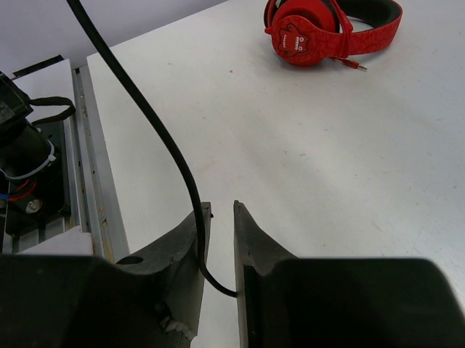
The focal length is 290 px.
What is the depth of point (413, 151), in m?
0.285
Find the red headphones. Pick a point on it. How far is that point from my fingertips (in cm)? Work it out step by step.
Where the fingertips would meet: pixel (220, 210), depth ≈ 14.9 cm
Red headphones: pixel (302, 27), depth ≈ 34.4 cm
Forward = object depth - fingertip depth = 34.4 - 14.9 = 19.5 cm
Right of the fingertips ≈ 9.1 cm
Down from the fingertips ≈ -20.1 cm
Straight-line distance = √(forward² + right² + down²) = √(19.5² + 9.1² + (-20.1)²) = 29.4 cm
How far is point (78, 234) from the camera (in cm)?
30.1
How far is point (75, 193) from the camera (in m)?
0.340
